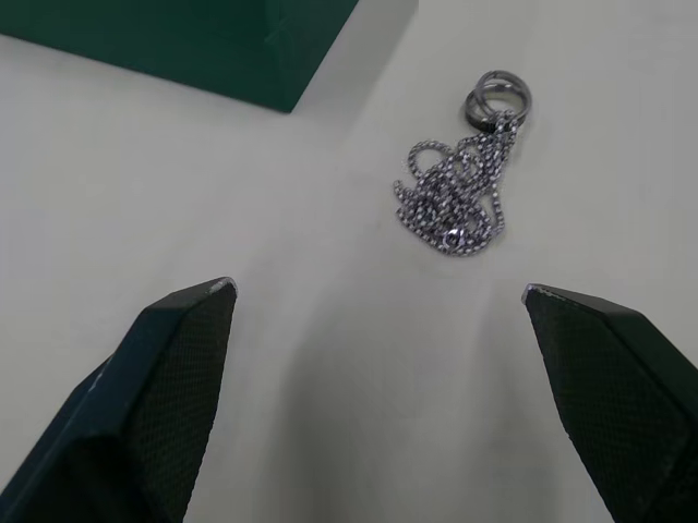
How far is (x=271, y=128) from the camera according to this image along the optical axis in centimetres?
15.6

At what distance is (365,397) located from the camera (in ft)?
0.369

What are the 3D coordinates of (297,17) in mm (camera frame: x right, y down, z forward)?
(-17, -83, 142)

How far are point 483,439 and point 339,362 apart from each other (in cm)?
4.1

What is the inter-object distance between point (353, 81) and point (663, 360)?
13.8 cm

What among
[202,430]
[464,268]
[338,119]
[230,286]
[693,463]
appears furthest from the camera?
[338,119]

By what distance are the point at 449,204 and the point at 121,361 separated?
103 mm

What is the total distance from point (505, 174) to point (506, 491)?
0.303 feet

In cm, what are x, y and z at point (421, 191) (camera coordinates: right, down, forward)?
(2.4, -2.3, 13.8)

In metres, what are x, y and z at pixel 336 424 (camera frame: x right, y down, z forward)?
(-0.003, 0.042, 0.110)

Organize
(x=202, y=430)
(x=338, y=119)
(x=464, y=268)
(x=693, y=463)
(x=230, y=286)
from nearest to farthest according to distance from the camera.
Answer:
1. (x=693, y=463)
2. (x=202, y=430)
3. (x=230, y=286)
4. (x=464, y=268)
5. (x=338, y=119)

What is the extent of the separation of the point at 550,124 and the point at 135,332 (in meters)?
0.143

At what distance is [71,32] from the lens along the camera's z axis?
0.170m

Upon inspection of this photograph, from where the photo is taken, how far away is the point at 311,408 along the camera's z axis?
0.367 feet

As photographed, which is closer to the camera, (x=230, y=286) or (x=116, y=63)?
(x=230, y=286)

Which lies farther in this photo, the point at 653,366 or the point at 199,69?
the point at 199,69

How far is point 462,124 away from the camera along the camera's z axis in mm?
149

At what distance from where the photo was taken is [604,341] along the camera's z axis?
0.071 meters

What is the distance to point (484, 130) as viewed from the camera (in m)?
0.147

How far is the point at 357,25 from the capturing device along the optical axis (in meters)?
0.177

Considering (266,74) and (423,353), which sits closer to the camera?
(423,353)

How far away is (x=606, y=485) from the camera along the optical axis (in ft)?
0.233

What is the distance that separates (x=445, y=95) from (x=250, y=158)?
0.075 m
